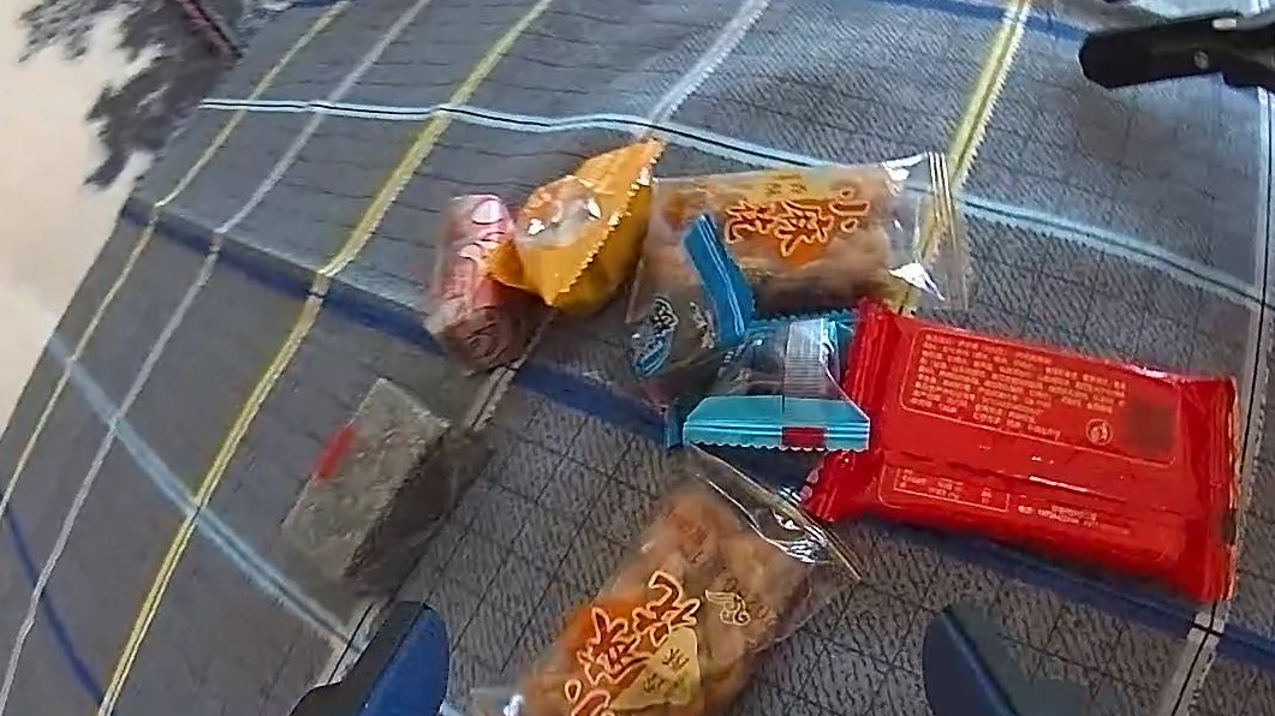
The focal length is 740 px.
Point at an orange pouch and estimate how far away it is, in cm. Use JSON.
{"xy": [583, 236], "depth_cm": 20.0}
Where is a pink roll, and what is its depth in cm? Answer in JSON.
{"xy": [475, 278], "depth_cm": 21.5}
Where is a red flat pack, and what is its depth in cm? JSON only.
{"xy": [1040, 440], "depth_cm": 16.6}
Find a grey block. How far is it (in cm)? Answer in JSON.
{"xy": [373, 482], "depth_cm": 20.0}
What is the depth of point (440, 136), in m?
0.300
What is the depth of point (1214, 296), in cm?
17.8
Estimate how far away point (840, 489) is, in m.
0.180
